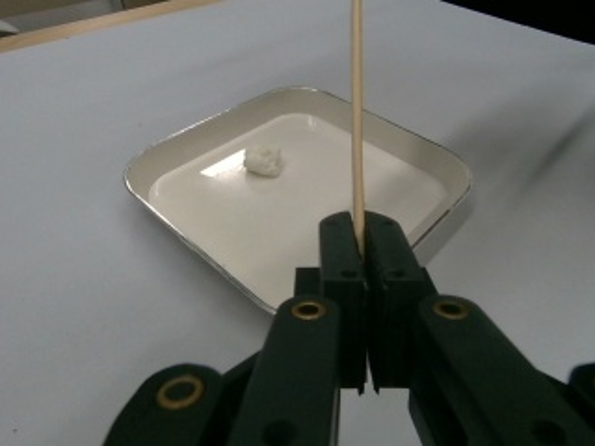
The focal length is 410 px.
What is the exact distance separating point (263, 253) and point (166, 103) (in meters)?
0.167

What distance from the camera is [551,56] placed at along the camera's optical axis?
1.271ft

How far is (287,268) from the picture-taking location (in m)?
0.193

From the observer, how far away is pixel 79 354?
0.163 meters

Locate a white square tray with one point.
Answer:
(190,138)

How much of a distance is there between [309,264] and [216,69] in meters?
0.226

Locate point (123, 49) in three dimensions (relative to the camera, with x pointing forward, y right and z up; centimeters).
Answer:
(36.8, -15.6, 15.7)

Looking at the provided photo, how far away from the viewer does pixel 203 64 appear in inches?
13.86

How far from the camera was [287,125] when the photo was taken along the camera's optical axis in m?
0.281

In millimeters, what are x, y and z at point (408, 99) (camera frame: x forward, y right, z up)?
(319, 89, 99)

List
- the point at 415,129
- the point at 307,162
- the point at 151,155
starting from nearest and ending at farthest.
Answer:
the point at 151,155, the point at 307,162, the point at 415,129

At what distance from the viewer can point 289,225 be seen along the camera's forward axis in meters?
0.213

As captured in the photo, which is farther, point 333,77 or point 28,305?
point 333,77

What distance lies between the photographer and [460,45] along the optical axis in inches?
15.82

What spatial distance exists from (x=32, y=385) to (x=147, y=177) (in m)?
0.115

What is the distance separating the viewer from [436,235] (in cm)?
21.3

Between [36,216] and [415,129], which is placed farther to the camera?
[415,129]

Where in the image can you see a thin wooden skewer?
[356, 112]

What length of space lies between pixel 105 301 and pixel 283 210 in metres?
0.096
